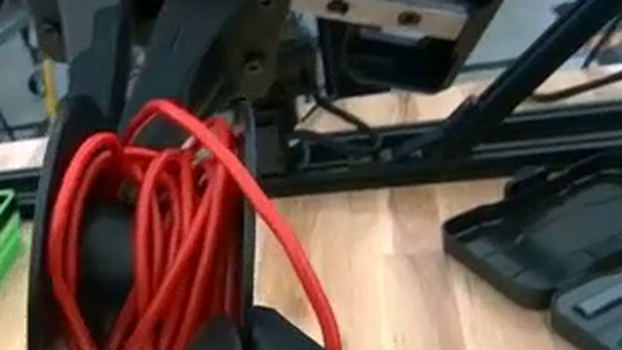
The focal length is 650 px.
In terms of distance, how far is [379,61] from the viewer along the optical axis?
21.9 centimetres

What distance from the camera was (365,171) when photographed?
1.860 ft

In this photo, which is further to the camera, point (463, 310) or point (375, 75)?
point (463, 310)

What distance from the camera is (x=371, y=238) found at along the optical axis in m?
0.512

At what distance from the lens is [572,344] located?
396 millimetres

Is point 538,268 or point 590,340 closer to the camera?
point 590,340

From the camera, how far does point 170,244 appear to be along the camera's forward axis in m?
0.125

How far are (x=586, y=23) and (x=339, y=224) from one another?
220mm

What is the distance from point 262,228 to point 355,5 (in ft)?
1.192

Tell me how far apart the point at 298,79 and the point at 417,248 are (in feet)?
0.533

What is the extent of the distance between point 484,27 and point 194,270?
0.115 metres

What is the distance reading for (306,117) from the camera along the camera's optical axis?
650 mm

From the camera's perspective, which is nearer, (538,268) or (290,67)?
(538,268)

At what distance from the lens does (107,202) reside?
0.131 m

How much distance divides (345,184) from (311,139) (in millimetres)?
48

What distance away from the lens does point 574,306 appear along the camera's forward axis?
398 millimetres

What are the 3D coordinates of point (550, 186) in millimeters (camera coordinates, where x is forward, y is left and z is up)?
(517, -171, -10)

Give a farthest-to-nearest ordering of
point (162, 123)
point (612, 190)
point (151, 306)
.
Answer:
point (612, 190) > point (162, 123) > point (151, 306)

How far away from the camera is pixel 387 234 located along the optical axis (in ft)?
1.689

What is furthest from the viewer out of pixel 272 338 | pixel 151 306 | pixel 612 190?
pixel 612 190

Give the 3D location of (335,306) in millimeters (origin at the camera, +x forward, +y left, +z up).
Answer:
(449, -15, -90)

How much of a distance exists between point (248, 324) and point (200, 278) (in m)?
0.023

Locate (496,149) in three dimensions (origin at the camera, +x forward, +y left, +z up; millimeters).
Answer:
(568, -145, 19)
